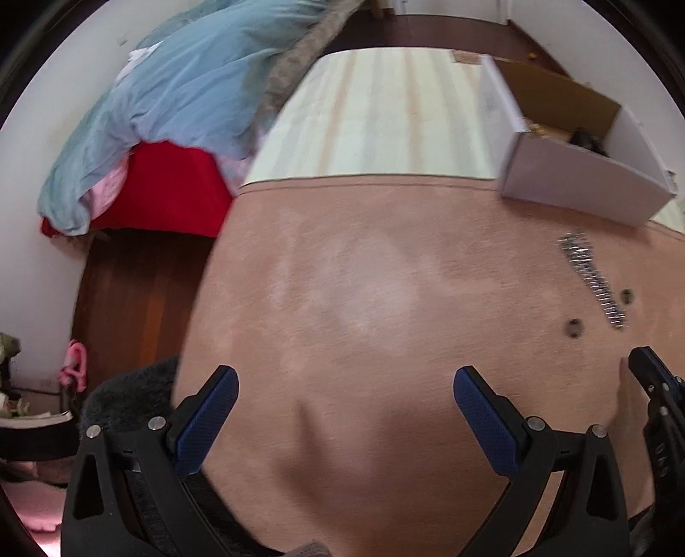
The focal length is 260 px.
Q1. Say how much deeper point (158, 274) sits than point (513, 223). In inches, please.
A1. About 26.9 inches.

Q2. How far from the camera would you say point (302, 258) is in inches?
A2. About 7.7 inches.

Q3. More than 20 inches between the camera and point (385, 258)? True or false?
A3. False.

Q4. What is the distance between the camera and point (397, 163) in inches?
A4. About 7.9 inches.

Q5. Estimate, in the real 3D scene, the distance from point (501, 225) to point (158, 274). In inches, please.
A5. About 43.1 inches.

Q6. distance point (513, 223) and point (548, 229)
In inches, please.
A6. About 1.3 inches.

